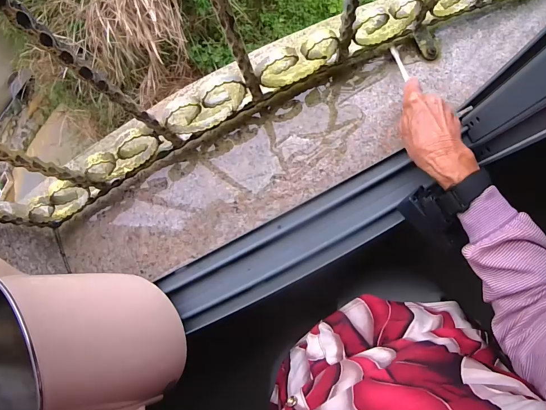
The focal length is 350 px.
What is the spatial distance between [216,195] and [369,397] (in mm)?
305

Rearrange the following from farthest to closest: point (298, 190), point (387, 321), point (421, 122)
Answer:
point (298, 190) > point (387, 321) > point (421, 122)

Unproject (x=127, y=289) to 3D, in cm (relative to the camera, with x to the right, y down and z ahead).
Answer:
(-17.7, 10.3, 38.1)

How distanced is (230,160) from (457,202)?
0.282 metres

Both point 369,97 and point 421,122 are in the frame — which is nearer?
point 421,122

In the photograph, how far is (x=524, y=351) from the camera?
21.7cm

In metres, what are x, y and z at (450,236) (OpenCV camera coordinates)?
(0.178, 0.036, 0.317)

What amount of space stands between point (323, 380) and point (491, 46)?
1.719 feet

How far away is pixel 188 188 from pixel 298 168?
0.151 metres

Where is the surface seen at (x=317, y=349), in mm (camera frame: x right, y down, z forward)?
(43, 164, 367)

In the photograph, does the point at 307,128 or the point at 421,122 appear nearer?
the point at 421,122

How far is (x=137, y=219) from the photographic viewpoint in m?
0.457

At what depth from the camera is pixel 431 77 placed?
42.6 cm

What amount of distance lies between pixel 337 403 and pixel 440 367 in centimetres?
8.7

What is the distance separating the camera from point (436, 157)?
307 millimetres

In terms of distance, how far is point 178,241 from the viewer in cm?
44.9

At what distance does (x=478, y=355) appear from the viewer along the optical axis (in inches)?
10.36

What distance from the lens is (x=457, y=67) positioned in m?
0.423

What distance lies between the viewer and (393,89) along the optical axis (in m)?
0.432

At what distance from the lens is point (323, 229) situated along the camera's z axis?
15.65 inches

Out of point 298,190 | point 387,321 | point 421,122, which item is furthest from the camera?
point 298,190

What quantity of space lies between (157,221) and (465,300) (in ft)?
1.413
